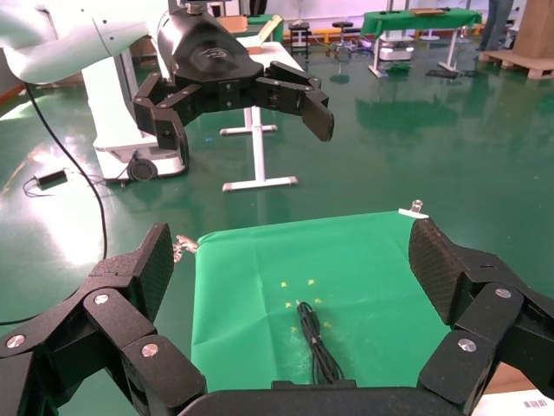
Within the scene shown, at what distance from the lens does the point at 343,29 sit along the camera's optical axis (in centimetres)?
449.5

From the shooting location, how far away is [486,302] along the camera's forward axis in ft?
0.32

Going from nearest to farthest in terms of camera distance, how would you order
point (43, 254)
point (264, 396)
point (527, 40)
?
1. point (264, 396)
2. point (43, 254)
3. point (527, 40)

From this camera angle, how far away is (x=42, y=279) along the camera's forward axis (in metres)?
1.48

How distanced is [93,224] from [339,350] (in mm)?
1533

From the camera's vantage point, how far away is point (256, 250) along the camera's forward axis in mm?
891

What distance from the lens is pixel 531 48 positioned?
3884 mm

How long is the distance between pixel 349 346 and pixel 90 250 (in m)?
1.35

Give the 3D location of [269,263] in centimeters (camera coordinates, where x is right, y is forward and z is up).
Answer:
(-1.7, 85.1, -12.4)

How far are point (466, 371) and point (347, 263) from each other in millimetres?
790

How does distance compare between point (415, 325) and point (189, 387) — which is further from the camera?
point (415, 325)

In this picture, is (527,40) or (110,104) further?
(527,40)

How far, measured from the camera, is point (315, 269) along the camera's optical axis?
83.2cm

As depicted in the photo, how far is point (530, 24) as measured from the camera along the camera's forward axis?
385.3 centimetres

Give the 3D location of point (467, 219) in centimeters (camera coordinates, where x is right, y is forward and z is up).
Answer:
(86.1, 172.3, -5.3)

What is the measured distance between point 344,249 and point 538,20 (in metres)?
4.22

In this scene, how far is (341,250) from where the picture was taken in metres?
0.89

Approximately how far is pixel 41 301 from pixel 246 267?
100.4 centimetres

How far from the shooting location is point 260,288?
2.591 feet

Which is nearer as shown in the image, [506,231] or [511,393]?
[511,393]

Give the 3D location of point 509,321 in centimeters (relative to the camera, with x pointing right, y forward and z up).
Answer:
(5.5, 9.0, -2.7)

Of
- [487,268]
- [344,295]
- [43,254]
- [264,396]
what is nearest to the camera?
[264,396]

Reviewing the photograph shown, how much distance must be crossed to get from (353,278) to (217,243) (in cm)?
33.0
